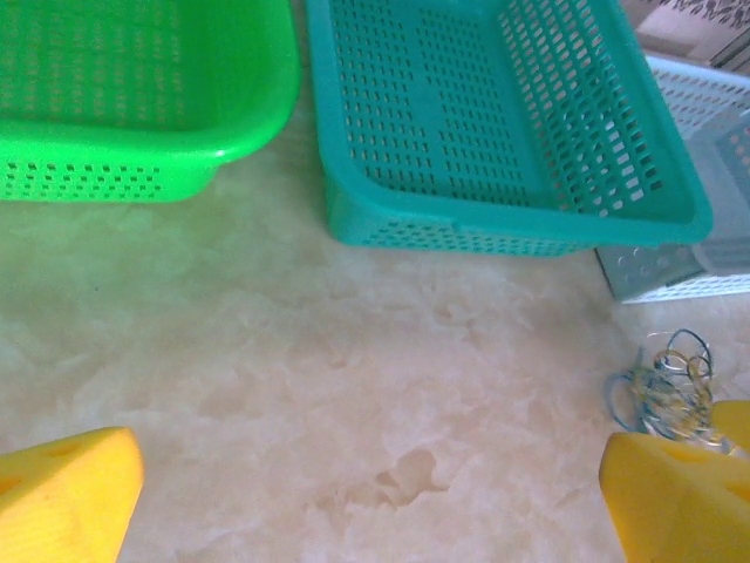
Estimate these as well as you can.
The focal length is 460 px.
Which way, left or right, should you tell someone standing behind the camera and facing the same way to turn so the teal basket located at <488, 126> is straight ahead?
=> right
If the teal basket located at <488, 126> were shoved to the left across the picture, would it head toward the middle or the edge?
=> the middle
